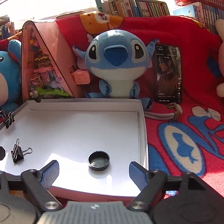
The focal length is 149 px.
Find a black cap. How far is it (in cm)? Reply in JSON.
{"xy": [98, 160], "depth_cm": 22.2}
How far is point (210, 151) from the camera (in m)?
0.206
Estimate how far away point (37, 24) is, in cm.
25.3
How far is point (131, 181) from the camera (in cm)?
19.5
